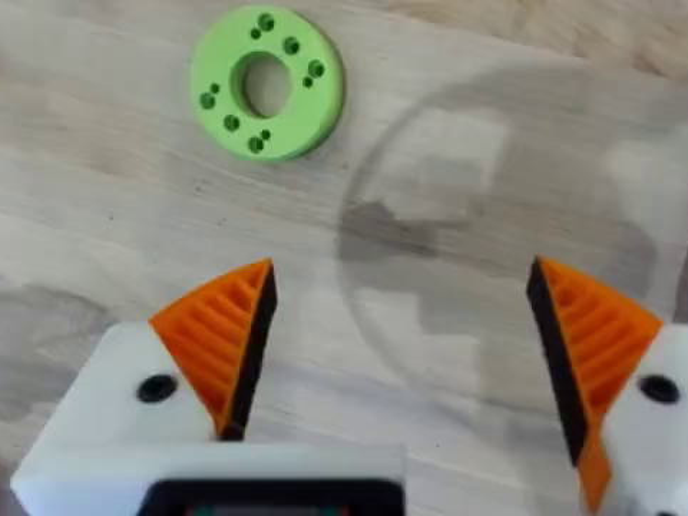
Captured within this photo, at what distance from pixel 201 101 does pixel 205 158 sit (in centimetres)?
4.1

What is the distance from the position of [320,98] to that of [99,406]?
8.42 inches

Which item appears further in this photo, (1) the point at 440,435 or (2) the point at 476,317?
(1) the point at 440,435

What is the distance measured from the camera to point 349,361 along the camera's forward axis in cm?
36.3

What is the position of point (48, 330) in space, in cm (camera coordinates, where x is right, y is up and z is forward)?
(-21.6, -5.3, 40.7)

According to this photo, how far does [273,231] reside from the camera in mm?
352

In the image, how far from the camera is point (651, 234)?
30.2 centimetres

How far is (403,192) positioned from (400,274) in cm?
5.3

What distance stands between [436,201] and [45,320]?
0.30m

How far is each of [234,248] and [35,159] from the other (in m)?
0.15

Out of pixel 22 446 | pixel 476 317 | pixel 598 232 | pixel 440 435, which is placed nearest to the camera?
pixel 598 232

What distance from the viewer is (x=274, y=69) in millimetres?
324

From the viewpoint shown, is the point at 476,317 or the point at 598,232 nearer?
the point at 598,232

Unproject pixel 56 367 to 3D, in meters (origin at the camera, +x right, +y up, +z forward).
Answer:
(-0.213, -0.082, 0.414)

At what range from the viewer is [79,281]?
0.39 metres

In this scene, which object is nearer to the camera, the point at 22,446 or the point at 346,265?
the point at 346,265

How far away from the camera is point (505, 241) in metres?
0.32

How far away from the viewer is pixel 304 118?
31.0cm

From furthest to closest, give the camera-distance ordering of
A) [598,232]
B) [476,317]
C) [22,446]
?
[22,446]
[476,317]
[598,232]

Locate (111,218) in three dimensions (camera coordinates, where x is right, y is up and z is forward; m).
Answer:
(-0.159, 0.027, 0.376)

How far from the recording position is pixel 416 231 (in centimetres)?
33.2

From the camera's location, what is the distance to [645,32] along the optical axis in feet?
0.92

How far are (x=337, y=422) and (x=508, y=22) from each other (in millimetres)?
284
